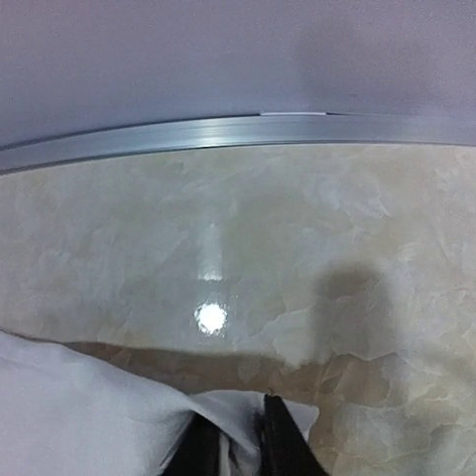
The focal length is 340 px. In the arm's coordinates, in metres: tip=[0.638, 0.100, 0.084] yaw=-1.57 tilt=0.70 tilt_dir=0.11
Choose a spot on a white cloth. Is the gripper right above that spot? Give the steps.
White cloth: at (12, 406)
Going straight down, the gripper lands at: (254, 377)
Offset right in the image: about -0.153 m
Offset up in the image: about -0.032 m
Image right, in the arm's axes = (cos(yaw), sin(yaw)) = (cos(-1.57), sin(-1.57)) = (0.001, -1.000)
Image up, in the arm's axes = (-sin(yaw), cos(yaw)) = (1.000, 0.001)
Move = offset right * image right + offset up * image up = -0.153 * (0.001, -1.000) + (-0.032) * (1.000, 0.001) = (-0.032, 0.153) m
New position = tip + move = (0.638, 0.100) + (-0.032, 0.153) = (0.606, 0.253) m
Length of the move = sqrt((-0.032)^2 + 0.153^2) = 0.156 m
Lined up (within 0.02 m)? 0.156 >= 0.02, so no
